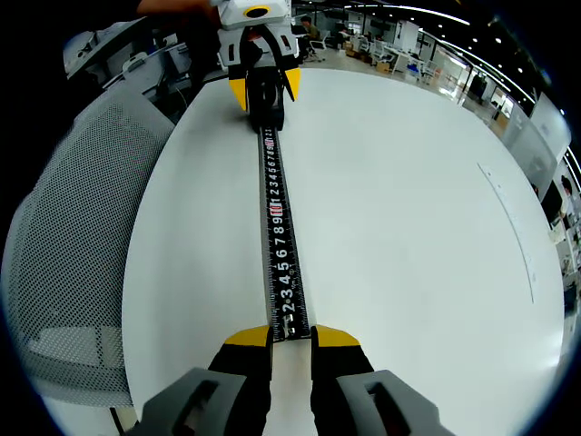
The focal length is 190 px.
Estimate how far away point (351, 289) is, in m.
0.137
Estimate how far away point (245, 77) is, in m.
0.185
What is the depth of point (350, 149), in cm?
20.6
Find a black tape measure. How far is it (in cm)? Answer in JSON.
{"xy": [289, 320], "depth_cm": 11.8}
